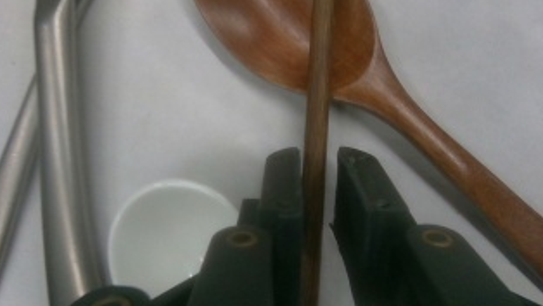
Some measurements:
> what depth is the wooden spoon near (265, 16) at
Approx. 10.5 cm.
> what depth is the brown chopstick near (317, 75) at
Approx. 10.6 cm.
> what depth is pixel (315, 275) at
Approx. 9.3 cm.
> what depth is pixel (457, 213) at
Approx. 11.4 cm.
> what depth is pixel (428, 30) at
Approx. 11.9 cm.
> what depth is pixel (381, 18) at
Approx. 12.1 cm.
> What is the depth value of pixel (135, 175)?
Approx. 12.2 cm.
